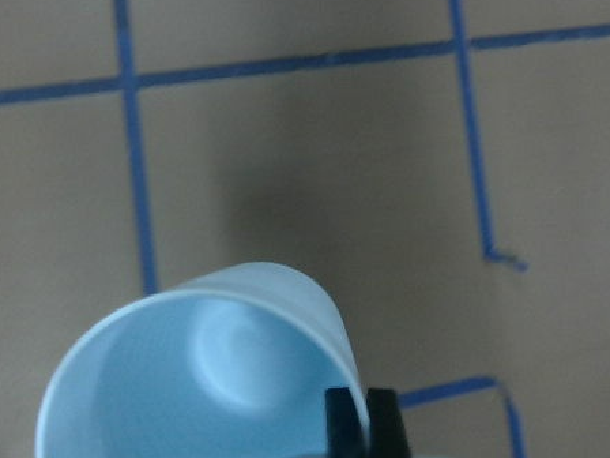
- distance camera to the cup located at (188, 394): 207 millimeters
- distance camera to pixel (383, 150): 452 millimeters
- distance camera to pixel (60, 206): 404 millimeters
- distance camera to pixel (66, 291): 403 millimeters
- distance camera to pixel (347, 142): 447 millimeters
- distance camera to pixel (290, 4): 439 millimeters
